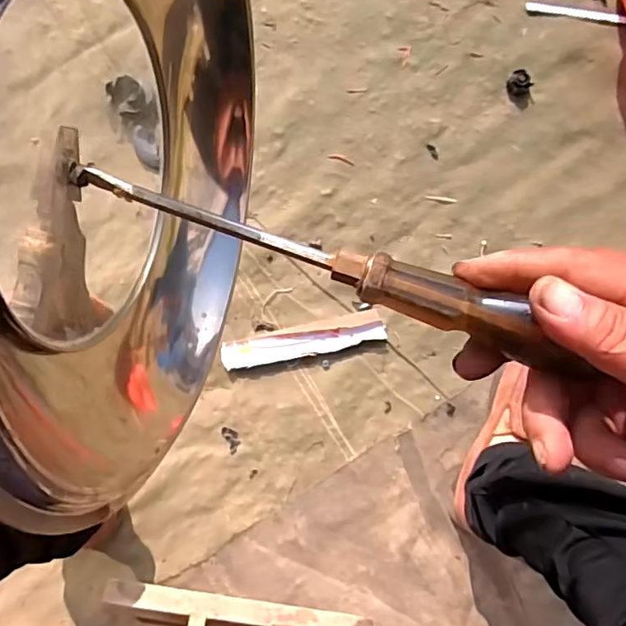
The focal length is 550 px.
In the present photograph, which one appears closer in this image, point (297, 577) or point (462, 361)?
point (462, 361)

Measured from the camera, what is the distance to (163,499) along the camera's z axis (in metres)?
0.68

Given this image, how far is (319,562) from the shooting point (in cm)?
68.9

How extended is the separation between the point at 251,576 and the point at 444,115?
0.63 meters

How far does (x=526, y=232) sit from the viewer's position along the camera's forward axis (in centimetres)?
71.8

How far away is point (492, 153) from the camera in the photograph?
714 millimetres

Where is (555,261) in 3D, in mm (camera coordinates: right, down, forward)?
(96, -21, 223)

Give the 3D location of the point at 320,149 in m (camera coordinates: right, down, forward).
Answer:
(0.009, -0.205, 0.693)

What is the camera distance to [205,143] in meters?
0.31

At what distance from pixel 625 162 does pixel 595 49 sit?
0.485 ft

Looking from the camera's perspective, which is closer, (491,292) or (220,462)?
(491,292)

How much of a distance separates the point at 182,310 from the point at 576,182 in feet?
2.00

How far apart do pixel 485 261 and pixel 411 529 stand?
56.2 centimetres

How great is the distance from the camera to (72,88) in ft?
2.12

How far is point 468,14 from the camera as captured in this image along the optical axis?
0.71 metres

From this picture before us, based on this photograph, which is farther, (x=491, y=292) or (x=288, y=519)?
(x=288, y=519)

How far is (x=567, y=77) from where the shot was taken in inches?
28.45

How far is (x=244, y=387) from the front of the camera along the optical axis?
69.0cm

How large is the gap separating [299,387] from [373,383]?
0.09 metres

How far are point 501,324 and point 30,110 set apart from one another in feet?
2.02

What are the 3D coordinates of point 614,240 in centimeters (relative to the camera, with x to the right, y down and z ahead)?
(37.3, -9.0, 69.7)
